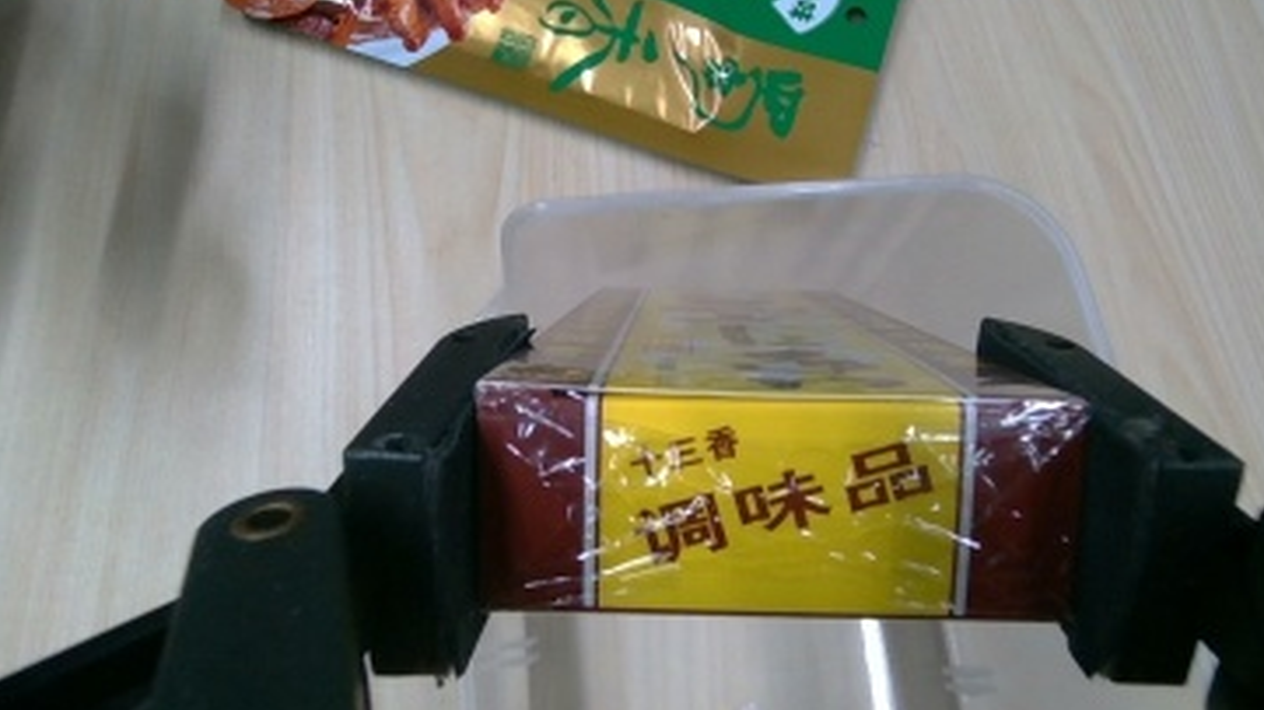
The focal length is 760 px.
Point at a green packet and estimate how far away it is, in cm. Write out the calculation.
Pixel: (663, 15)
Edge pixels: (316, 36), (887, 36)
Size in pixels = 887 - 316 = 571 px
True size ≈ 20.7 cm
Depth = focal length * true size / size in pixels = 760 * 20.7 / 571 = 27.6 cm
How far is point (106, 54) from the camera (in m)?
0.258
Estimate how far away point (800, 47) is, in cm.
28.3
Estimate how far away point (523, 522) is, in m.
0.070
